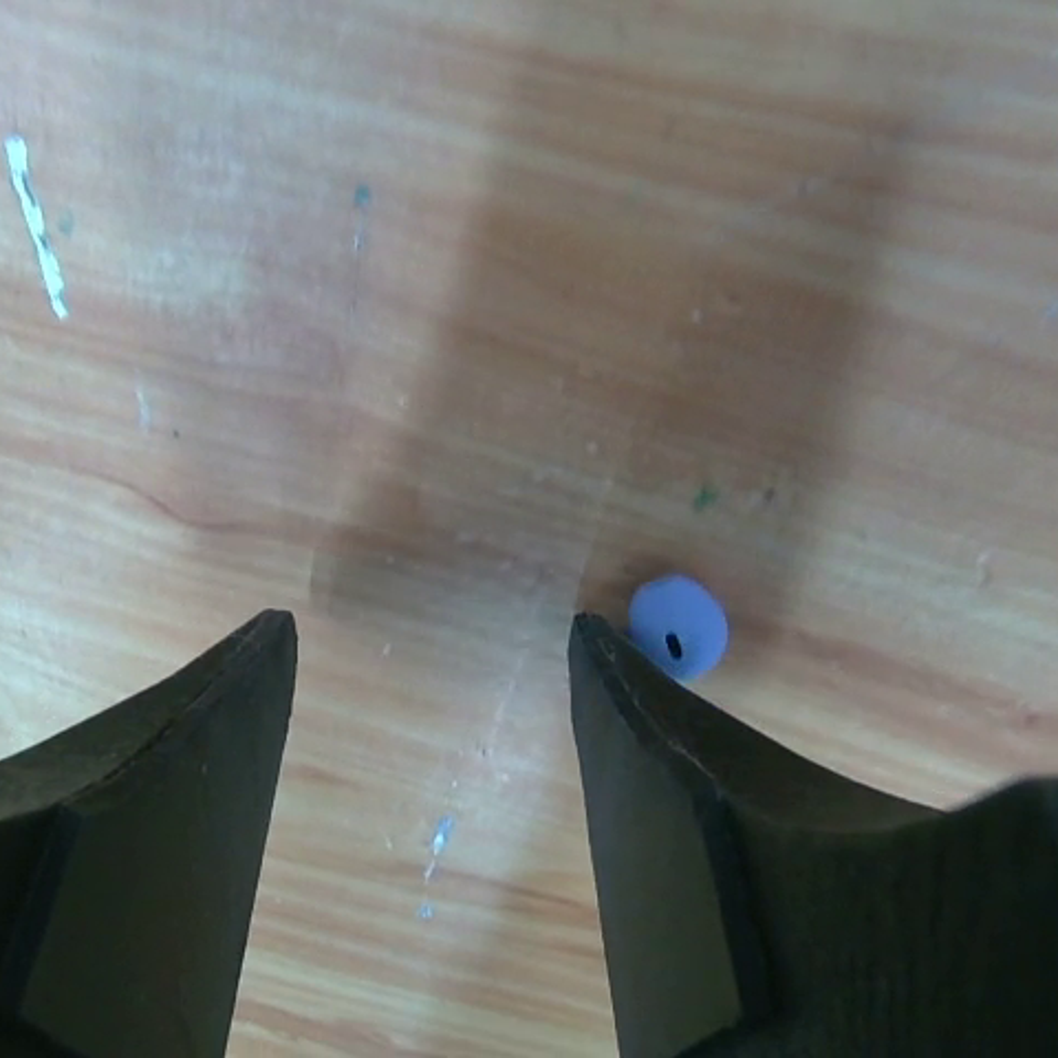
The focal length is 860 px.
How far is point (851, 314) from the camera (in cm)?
11.3
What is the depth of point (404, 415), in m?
0.134
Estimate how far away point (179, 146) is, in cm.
11.6
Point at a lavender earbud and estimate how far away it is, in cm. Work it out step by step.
Position in the image: (677, 624)
Edge pixels: (639, 586), (717, 664)
Size in pixels = √((717 - 639)² + (664 - 586)²) = 110 px
True size ≈ 1.8 cm
Depth = focal length × true size / size in pixels = 860 × 1.8 / 110 = 14.1 cm
